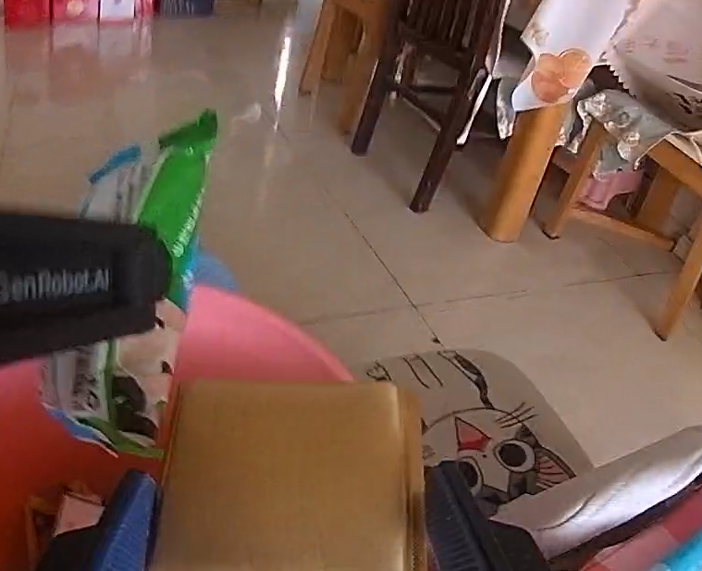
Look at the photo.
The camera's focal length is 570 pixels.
### How far does the camera sit from the gold packet near 291,498? Reply in plain English.
The estimated depth of the gold packet near 291,498 from the camera is 11.2 centimeters.

### How far from the camera would you say the surface at 236,489 is? Reply in plain English.
In this image, the depth of the surface at 236,489 is roughly 11.3 centimeters.

### Tell me the distance between the camera and the surface at 557,84. Reply in plain English.
The surface at 557,84 sits 114.6 centimeters from the camera.

### What is the Euclidean distance between the gold packet near 291,498 and the surface at 236,489? Reply in plain English.
The surface at 236,489 lies at a distance from the gold packet near 291,498 of about 1.2 centimeters.

### Which of the surface at 465,568 and the surface at 553,56 is at the front, depth-wise? Reply in plain English.
Of the surface at 465,568 and the surface at 553,56, the shallower in depth is the surface at 465,568.

### What's the range from the camera to the surface at 50,185? Reply in plain English.
The surface at 50,185 lies at roughly 122.8 centimeters from the camera.

